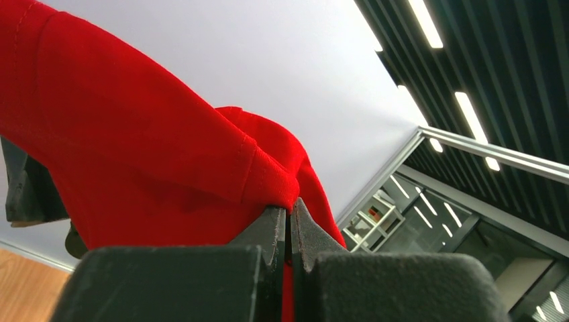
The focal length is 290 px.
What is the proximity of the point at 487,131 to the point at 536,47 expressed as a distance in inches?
40.12

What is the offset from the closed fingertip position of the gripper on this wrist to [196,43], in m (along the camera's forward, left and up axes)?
(0.504, 0.211, 0.291)

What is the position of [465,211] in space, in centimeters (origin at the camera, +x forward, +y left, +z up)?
(430.3, -263.2, -71.7)

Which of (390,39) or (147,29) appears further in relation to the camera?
(390,39)

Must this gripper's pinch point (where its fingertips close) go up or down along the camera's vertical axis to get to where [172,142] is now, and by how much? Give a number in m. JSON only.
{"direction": "up", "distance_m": 0.027}

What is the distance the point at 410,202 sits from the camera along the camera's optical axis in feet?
15.330

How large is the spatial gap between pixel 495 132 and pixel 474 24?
44.14 inches

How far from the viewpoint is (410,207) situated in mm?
4678

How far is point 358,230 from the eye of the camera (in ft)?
15.903

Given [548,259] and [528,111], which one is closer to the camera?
[528,111]

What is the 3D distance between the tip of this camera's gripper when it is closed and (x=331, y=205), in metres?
0.851

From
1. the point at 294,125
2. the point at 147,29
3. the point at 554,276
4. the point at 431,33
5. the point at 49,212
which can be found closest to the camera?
the point at 49,212

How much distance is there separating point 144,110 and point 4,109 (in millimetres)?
55

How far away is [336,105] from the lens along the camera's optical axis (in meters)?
0.848

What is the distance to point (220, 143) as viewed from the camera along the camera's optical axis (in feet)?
0.380

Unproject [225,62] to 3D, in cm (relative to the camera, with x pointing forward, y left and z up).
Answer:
(68.9, 15.4, 24.3)

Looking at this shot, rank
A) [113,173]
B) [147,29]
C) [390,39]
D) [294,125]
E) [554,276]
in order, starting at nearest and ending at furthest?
1. [113,173]
2. [147,29]
3. [294,125]
4. [390,39]
5. [554,276]

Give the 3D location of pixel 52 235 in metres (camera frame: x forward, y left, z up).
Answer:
(0.669, 0.556, -0.168)

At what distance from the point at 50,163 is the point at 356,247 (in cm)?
493.7

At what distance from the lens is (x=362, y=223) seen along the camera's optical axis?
191.80 inches

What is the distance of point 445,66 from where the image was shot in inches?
90.56

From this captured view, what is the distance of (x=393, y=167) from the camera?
101.3 cm

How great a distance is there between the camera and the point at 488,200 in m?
4.050

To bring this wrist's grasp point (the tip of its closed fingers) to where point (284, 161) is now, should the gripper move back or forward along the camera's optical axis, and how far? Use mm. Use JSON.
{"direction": "back", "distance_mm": 20}

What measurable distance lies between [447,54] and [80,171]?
254.7 centimetres

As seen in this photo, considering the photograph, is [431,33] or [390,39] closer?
[431,33]

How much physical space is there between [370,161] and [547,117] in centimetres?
195.3
